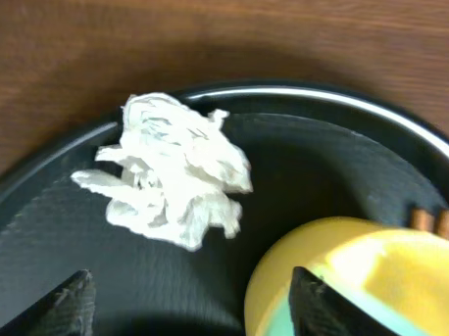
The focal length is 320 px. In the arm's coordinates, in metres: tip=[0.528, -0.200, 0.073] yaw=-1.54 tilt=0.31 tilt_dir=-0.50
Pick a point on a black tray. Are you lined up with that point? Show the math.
Black tray: at (349, 159)
Spot straight below the gripper: (173, 222)
Gap right in the image ≈ 0.101 m
Gap up in the image ≈ 0.026 m
Image right, in the arm's axes = (cos(yaw), sin(yaw)) = (cos(-1.54), sin(-1.54)) = (0.031, -1.000)
Image up, in the arm's axes = (-sin(yaw), cos(yaw)) = (1.000, 0.031)
Move = gap right × image right + gap up × image up = 0.101 × (0.031, -1.000) + 0.026 × (1.000, 0.031) = (0.029, -0.100) m
New position = tip + move = (0.528, -0.200) + (0.029, -0.100) = (0.557, -0.300) m
Length of the move = √(0.029² + (-0.100)²) = 0.104 m
Lined up (within 0.02 m)? 0.104 ≥ 0.02, so no
